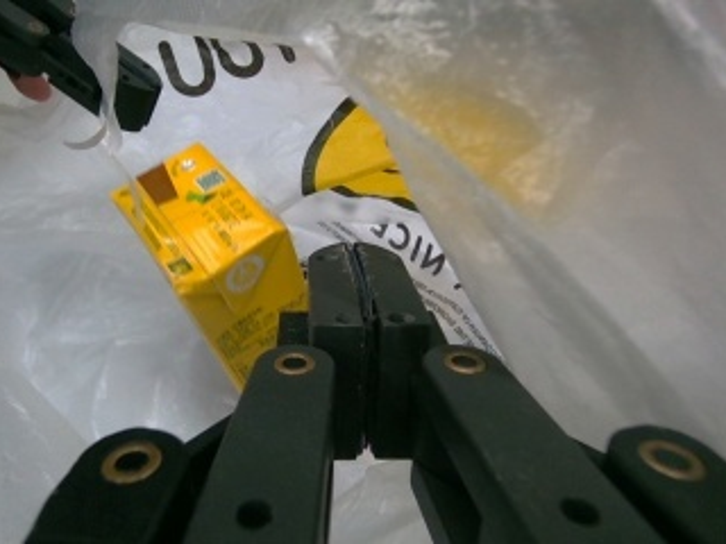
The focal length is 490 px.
The spot at (184, 384) is how far from the camera? (in millimeters) About 242 mm.
The yellow drink carton near (216, 257) is how far from the camera? (in millimeters) About 151 mm.
The spot at (146, 114) is how far from the camera? (in millimeters) About 199 mm.
The spot at (345, 468) is how far from the camera? (in millimeters) About 209 mm.
The spot at (14, 368) is how far from the camera? (in millimeters) About 259 mm.
The spot at (103, 293) is how far from the camera? (in millimeters) About 285 mm.
